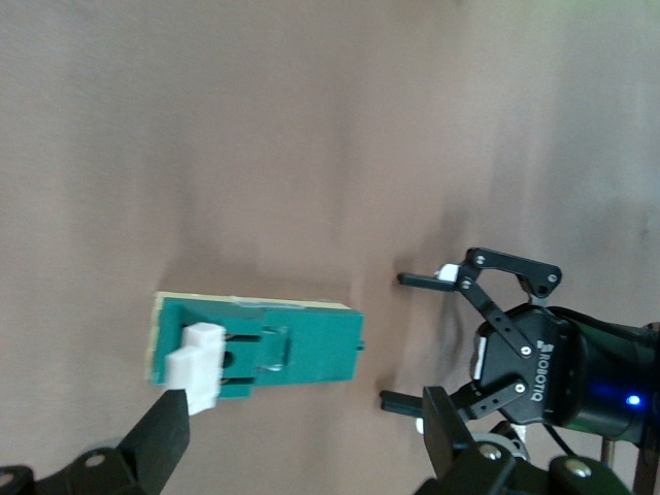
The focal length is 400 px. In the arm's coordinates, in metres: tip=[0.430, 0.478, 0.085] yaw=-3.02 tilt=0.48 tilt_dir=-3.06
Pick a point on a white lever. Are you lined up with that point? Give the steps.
White lever: pixel (197, 367)
Where the gripper would land: (262, 348)
Gap right in the picture ≈ -0.038 m
Gap up in the picture ≈ 0.010 m, after correcting for the viewing angle (in raw pixels, the point is below the landing spot)
Picture right, in the arm's axes = (cos(yaw), sin(yaw)) = (cos(-3.02), sin(-3.02)) = (-0.993, -0.121)
Picture up, in the arm's axes = (-sin(yaw), cos(yaw)) = (0.121, -0.993)
Move = gap right × picture right + gap up × picture up = -0.038 × (-0.993, -0.121) + 0.010 × (0.121, -0.993) = (0.039, -0.005) m
Target = tip + move = (0.430, 0.478) + (0.039, -0.005) = (0.469, 0.473) m
Distance to move = √(0.039² + (-0.005)²) = 0.039 m
Lined up (within 0.02 m)? 0.039 ≥ 0.02, so no
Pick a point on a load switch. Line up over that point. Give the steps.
Load switch: pixel (299, 345)
Where the gripper would land: (262, 348)
Gap right in the picture ≈ 0.023 m
Gap up in the picture ≈ -0.004 m
Picture right, in the arm's axes = (cos(yaw), sin(yaw)) = (cos(-3.02), sin(-3.02)) = (-0.993, -0.121)
Picture up, in the arm's axes = (-sin(yaw), cos(yaw)) = (0.121, -0.993)
Move = gap right × picture right + gap up × picture up = 0.023 × (-0.993, -0.121) + (-0.004) × (0.121, -0.993) = (-0.023, 0.001) m
Target = tip + move = (0.430, 0.478) + (-0.023, 0.001) = (0.407, 0.479) m
Distance to move = √((-0.023)² + 0.001²) = 0.023 m
Lined up already (within 0.02 m)? 0.023 ≥ 0.02, so no
